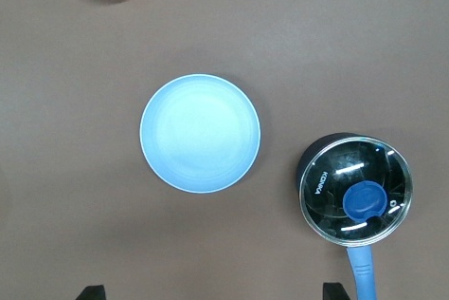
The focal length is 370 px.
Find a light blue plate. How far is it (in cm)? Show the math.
Location: (200, 133)
Opposite edges: (139, 133), (260, 133)
Span in pixels = 260 - 139 = 121 px
True span ≈ 20.0 cm
Depth = focal length · true span / span in pixels = 370 · 20.0 / 121 = 61.2 cm
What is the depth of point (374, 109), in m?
0.611
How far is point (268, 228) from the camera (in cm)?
65.5
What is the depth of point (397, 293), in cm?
66.9
